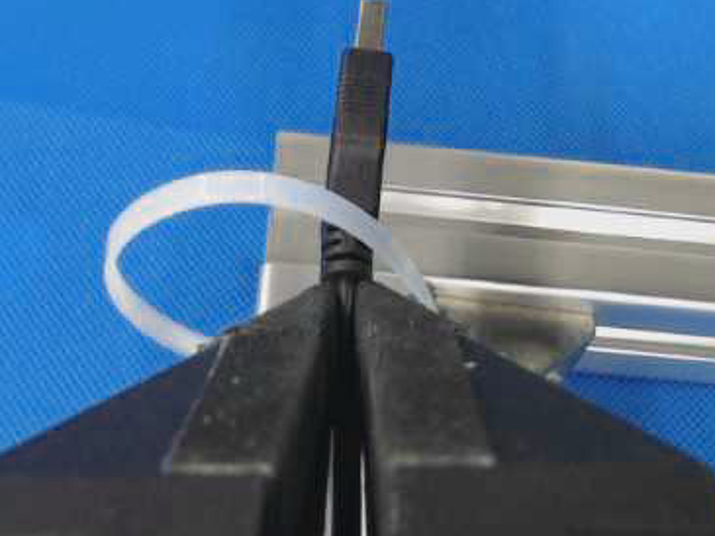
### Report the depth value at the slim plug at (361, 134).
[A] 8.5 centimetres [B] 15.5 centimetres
B

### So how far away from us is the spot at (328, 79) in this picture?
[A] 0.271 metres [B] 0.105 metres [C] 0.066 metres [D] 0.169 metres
A

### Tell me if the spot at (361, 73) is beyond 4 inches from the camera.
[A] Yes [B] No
A

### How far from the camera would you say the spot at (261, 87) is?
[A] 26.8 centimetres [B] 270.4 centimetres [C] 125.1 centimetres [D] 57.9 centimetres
A

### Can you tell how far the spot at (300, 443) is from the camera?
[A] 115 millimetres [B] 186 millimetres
A

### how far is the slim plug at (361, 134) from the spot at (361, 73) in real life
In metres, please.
0.008 metres

